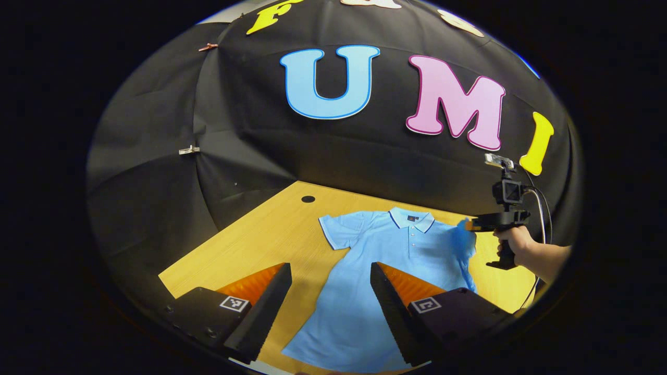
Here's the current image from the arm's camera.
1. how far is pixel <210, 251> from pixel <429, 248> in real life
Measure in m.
About 0.605 m
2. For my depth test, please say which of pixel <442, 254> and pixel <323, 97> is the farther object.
Pixel <323, 97>
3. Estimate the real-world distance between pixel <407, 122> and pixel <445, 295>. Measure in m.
About 0.481 m
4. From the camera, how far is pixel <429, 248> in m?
About 0.393 m
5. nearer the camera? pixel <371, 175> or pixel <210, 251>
Pixel <210, 251>
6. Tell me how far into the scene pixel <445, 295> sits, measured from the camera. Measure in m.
About 0.067 m
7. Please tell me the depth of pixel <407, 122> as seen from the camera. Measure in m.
About 0.418 m
